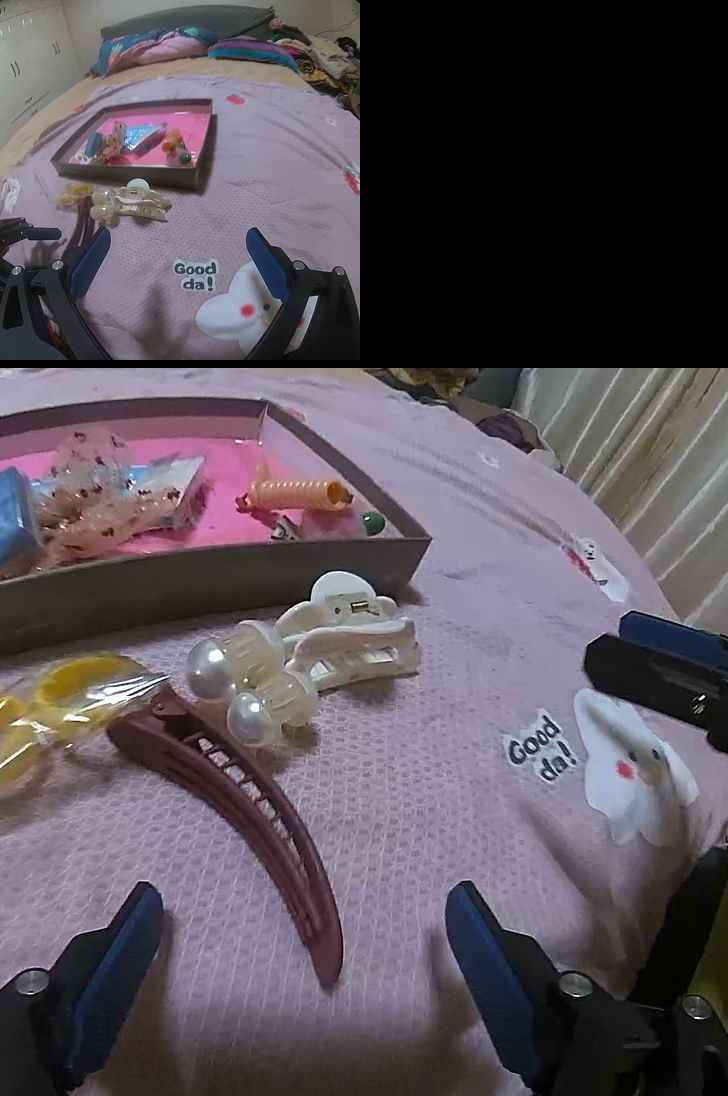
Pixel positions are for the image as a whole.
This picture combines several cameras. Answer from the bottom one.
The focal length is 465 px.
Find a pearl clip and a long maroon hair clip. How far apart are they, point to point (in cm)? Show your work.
Pearl clip: at (250, 683), depth ≈ 14.8 cm
Long maroon hair clip: at (243, 808), depth ≈ 13.0 cm
Difference in the image plane ≈ 3.9 cm
Depth difference = 14.8 - 13.0 = 1.8 cm
Distance = sqrt(difference in the image plane^2 + depth difference^2) = sqrt(3.9^2 + 1.8^2) = 4.3 cm
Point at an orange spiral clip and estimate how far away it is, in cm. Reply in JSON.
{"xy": [303, 494], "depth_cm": 20.5}
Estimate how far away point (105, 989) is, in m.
0.077
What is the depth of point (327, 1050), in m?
0.119
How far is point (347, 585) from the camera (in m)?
0.176
